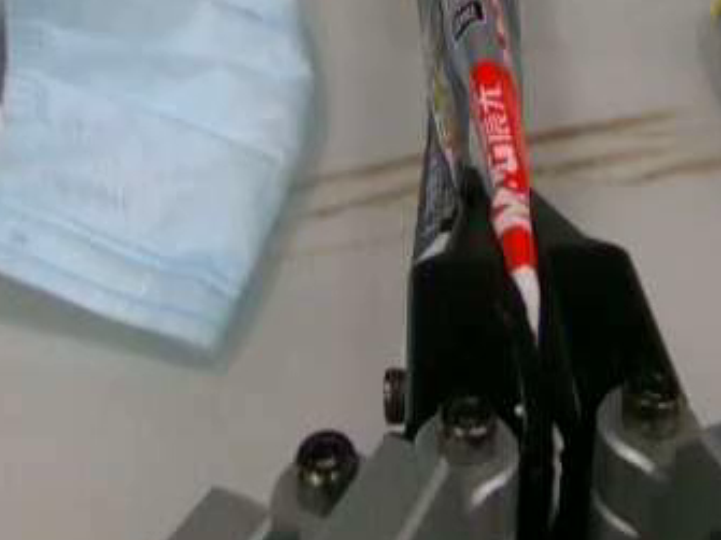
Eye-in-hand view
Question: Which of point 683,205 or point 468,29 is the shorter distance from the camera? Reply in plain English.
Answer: It's point 468,29.

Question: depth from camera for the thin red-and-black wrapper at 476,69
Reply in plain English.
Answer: Around 134 millimeters.

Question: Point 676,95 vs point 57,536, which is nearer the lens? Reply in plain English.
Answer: Point 57,536 is nearer.

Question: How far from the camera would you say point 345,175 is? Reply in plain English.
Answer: Maybe 188 millimeters.

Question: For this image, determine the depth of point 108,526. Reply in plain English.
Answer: Its depth is about 141 millimeters.

